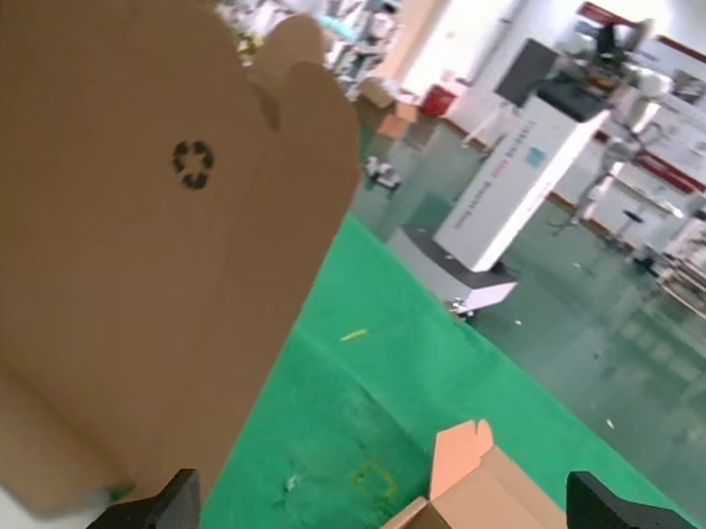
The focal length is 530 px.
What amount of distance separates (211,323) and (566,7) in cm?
713.5

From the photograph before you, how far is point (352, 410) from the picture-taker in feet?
1.670

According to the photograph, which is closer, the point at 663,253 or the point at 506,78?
the point at 663,253

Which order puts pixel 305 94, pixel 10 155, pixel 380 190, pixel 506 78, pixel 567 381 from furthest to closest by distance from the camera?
pixel 506 78 > pixel 380 190 > pixel 567 381 > pixel 10 155 > pixel 305 94

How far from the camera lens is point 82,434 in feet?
1.066

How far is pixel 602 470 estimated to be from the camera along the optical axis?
0.643 metres

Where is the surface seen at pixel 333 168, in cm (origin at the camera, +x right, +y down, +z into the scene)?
(-0.8, -3.7, 20.6)

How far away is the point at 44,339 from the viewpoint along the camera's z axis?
1.025 feet

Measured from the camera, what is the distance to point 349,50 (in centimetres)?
500.2

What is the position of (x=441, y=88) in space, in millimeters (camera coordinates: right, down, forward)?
(1125, -2226, 6647)

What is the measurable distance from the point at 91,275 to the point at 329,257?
19.04 inches

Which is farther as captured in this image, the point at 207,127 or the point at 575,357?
the point at 575,357

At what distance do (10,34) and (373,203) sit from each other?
3.336 metres

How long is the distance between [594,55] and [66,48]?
8.463 ft

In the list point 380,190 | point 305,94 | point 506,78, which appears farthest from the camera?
point 506,78

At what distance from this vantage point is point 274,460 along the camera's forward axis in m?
0.415

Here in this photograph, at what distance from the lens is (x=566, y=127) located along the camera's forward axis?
7.263 ft

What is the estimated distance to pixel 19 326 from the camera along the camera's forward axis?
1.047ft

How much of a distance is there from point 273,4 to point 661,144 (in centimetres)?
424.0

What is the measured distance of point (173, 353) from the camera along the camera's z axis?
0.884 feet

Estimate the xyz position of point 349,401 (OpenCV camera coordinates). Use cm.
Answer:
(-0.3, 13.5, 51.8)

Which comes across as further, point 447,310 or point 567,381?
point 567,381

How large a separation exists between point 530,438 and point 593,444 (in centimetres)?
12.0
